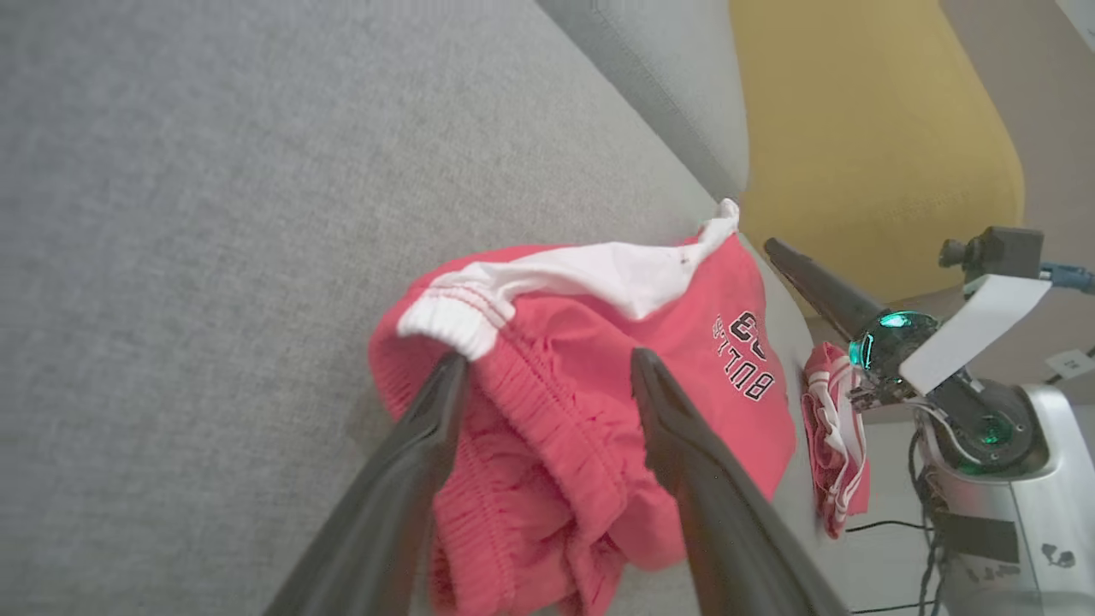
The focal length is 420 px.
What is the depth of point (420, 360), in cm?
10.5
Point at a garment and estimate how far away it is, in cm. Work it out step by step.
Pixel: (834, 422)
Edge pixels: (825, 342), (845, 523)
Size in pixels = sqrt((845 - 825)^2 + (523 - 342)^2) = 182 px
Real size ≈ 18.3 cm
Distance from the camera = focal length * real size / size in pixels = 420 * 18.3 / 182 = 42.2 cm
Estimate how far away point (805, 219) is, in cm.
66.8
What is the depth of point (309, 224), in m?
0.12
